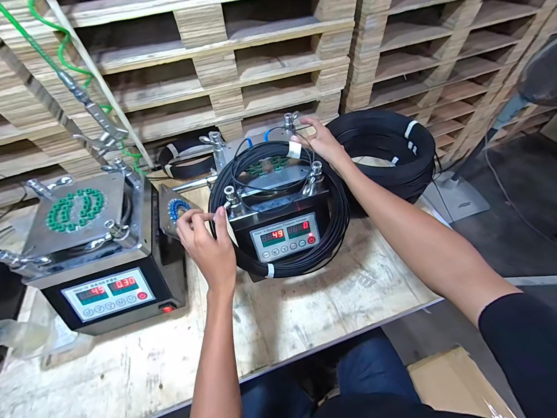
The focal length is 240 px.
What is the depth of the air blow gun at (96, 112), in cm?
51.1
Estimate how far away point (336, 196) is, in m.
0.47
